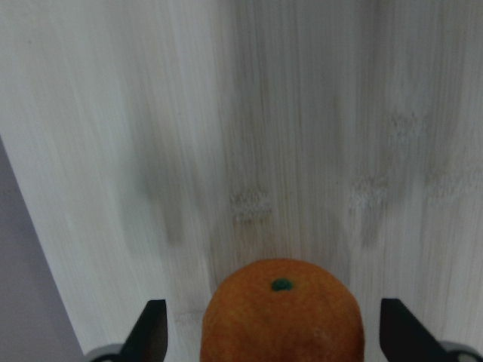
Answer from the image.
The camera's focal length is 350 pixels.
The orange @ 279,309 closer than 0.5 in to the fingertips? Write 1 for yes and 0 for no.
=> 0
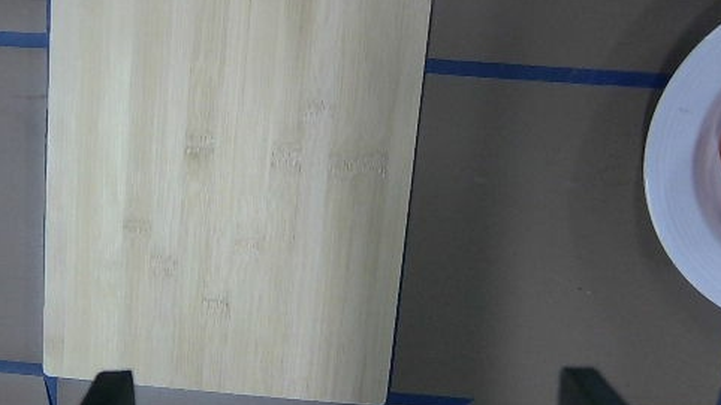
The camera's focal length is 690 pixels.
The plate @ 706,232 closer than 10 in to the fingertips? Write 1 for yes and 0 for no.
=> 0
